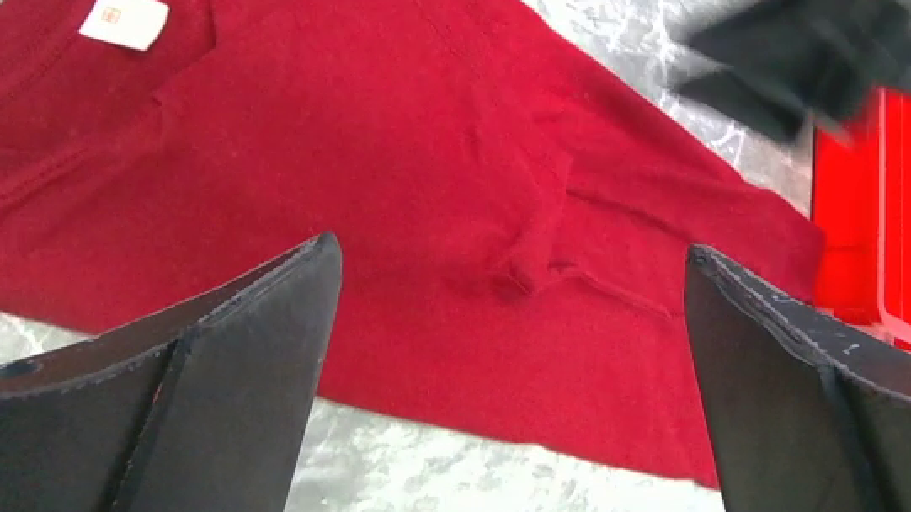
<question>Measure how far the white label @ (125, 17) is from the gripper's fingertips. I need it in centimetres. Round it.</question>
<answer>about 23 cm</answer>
<question>Identify whether the fabric @ (342, 80) is left or right of the gripper in the image.</question>
<answer>left</answer>
